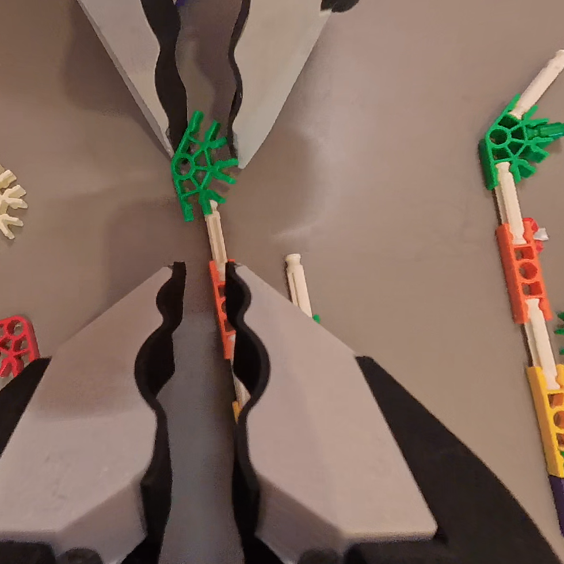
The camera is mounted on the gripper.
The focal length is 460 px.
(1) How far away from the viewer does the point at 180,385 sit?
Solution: 17.0cm
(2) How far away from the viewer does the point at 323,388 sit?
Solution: 8.8cm
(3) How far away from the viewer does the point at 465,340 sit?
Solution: 18.7cm
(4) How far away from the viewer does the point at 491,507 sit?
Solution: 7.0cm
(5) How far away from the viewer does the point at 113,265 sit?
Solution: 17.8cm
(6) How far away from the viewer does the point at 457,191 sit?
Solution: 20.1cm
